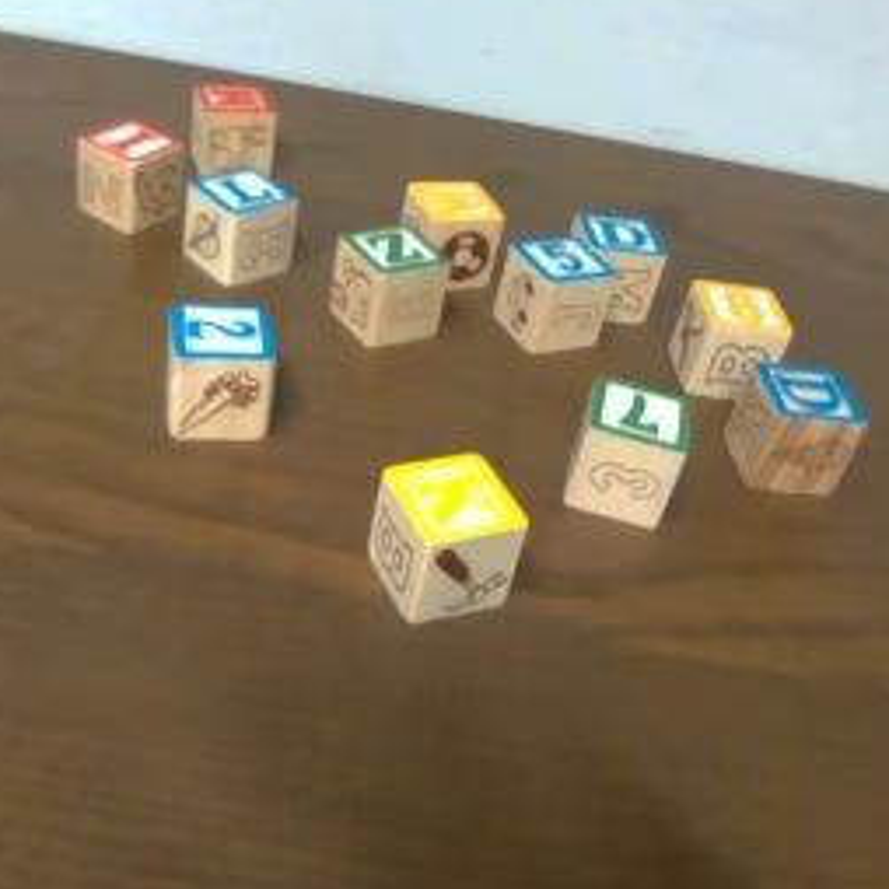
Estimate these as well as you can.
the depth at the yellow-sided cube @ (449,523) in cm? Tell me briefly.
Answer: Depth: 29.1 cm.
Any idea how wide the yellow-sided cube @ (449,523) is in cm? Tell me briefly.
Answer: About 4.5 cm across.
